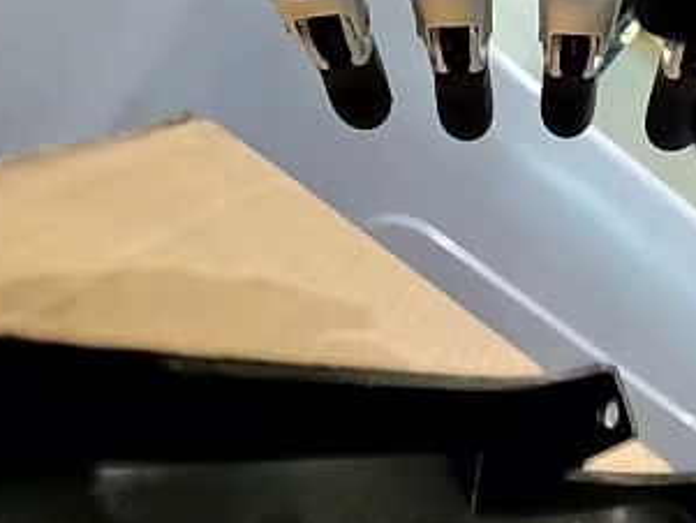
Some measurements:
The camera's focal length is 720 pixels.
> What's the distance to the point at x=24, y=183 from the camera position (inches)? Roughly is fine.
5 in.
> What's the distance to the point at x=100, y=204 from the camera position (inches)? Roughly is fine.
5 in.
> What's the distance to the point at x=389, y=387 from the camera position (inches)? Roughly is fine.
4 in.
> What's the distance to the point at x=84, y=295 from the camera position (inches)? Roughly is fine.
4 in.
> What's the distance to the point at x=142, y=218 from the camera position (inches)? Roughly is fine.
5 in.
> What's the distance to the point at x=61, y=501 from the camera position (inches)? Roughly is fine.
3 in.
